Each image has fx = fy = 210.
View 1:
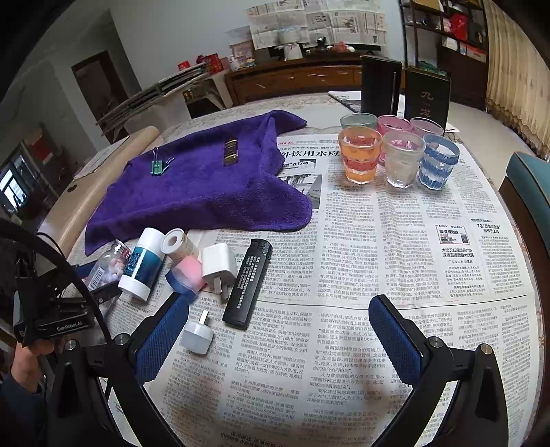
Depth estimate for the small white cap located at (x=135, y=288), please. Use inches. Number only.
6.6

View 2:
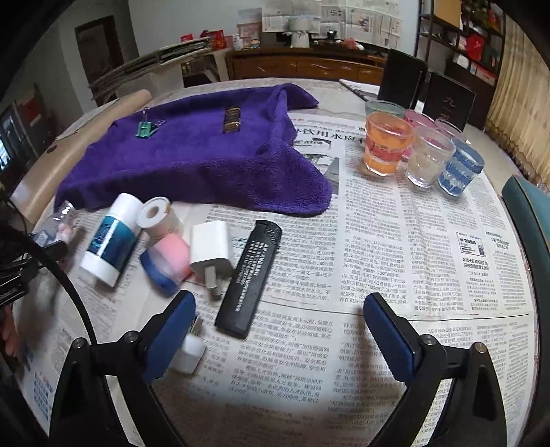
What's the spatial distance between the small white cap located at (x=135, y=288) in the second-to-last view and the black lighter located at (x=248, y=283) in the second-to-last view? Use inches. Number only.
4.5

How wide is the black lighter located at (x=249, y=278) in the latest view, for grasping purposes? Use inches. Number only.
0.8

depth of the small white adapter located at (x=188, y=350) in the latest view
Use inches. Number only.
3.7

